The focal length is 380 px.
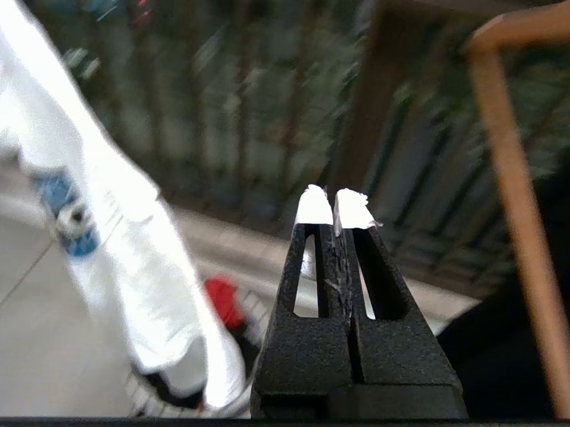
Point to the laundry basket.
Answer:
(145, 406)

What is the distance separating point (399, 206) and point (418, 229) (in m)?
0.10

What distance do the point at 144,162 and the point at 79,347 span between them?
0.68 metres

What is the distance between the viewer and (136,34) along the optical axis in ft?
2.92

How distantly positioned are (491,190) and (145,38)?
0.89m

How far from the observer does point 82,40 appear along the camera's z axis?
37.32 inches

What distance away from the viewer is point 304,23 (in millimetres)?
745

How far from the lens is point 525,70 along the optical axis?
68.2cm

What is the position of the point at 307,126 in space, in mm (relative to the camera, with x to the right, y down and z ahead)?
(54, -215, 938)

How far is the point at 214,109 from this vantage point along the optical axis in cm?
99.3

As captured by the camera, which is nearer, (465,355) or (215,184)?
(465,355)

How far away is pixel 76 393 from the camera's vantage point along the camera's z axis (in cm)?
125.4

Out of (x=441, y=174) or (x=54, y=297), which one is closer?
(x=441, y=174)

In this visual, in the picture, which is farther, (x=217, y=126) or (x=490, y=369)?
(x=217, y=126)

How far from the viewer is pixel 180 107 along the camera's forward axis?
3.347 feet

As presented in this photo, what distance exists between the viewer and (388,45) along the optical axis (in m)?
0.72

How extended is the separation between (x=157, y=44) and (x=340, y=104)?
448 millimetres

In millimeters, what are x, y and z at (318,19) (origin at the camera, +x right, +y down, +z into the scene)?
(64, -376, 737)
